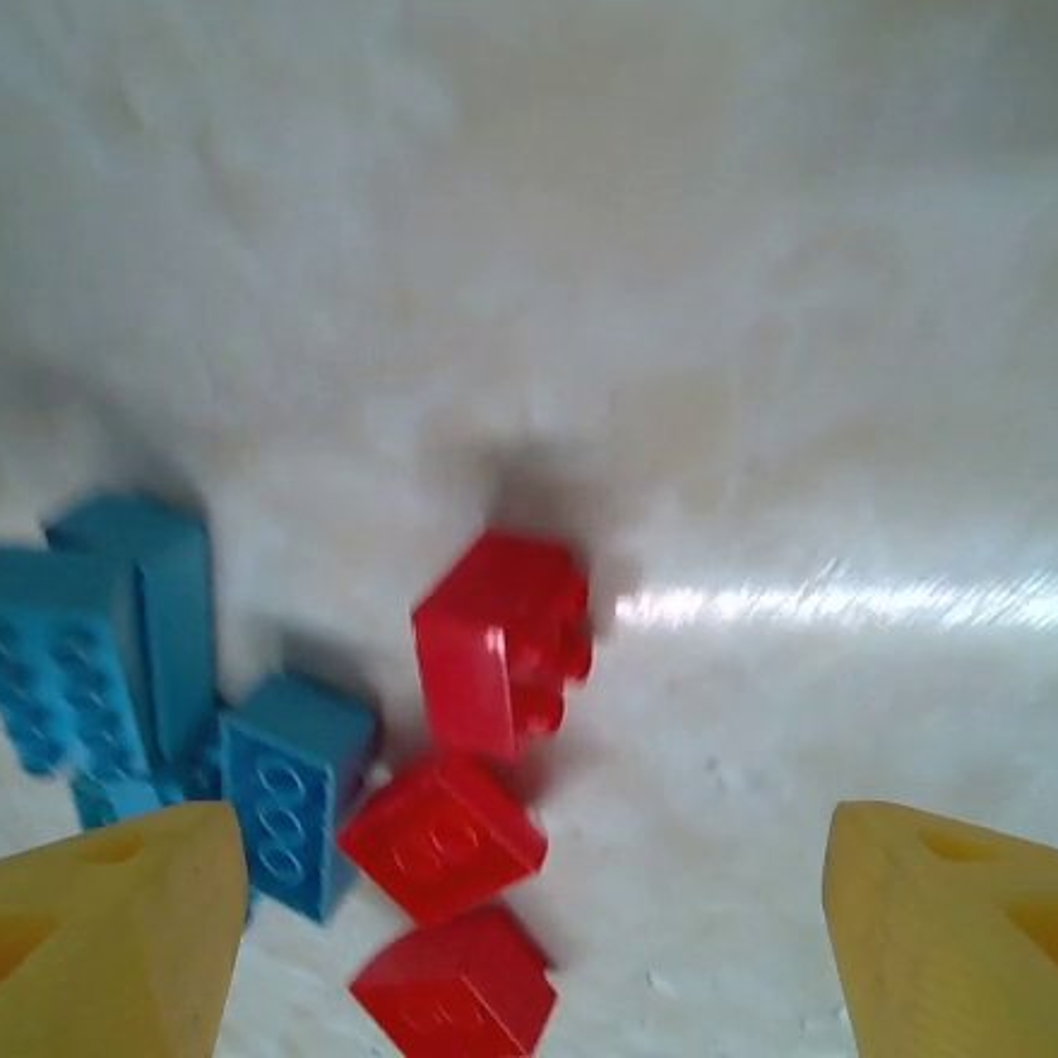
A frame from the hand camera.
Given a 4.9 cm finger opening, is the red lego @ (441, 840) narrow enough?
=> Yes
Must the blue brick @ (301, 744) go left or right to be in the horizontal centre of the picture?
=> Right
